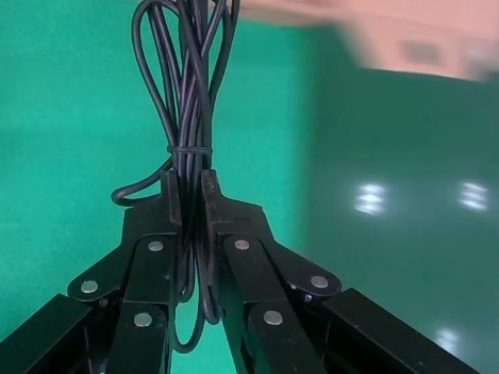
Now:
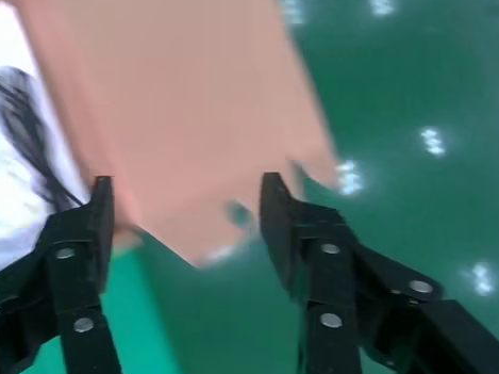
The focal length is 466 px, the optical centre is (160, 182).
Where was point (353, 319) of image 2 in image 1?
on the gripper
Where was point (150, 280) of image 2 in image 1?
[313, 84]
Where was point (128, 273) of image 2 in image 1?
[300, 65]
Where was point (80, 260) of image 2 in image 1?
on the gripper
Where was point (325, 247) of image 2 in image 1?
on the gripper
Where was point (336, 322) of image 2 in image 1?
on the gripper
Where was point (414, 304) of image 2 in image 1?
on the gripper
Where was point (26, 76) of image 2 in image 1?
out of view
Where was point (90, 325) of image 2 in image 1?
on the gripper
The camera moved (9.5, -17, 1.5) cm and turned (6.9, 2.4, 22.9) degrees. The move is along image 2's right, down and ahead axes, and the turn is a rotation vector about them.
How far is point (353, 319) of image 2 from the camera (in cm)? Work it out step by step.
Same point in image 1: it moves with the camera, so can't triangulate
Depth ≈ 9.2 cm
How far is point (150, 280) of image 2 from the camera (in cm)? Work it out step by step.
Same point in image 1: (313, 84)
Lens distortion: small
With the camera's turn undone = (313, 84) rotated by (-6.9, -2.4, -22.9) degrees = (251, 95)
Shift in y = 95 - 280 = -185 px
Pixels from centre = 95 - 182 = -87 px
Depth = (focal length × move down - pixels from centre × move ahead) / shift = (466 × (-17) - (-87) × 1.5) / (-185) = (-7922 - (-130.5)) / (-185) = -7791.5 / (-185) = 42.1 cm
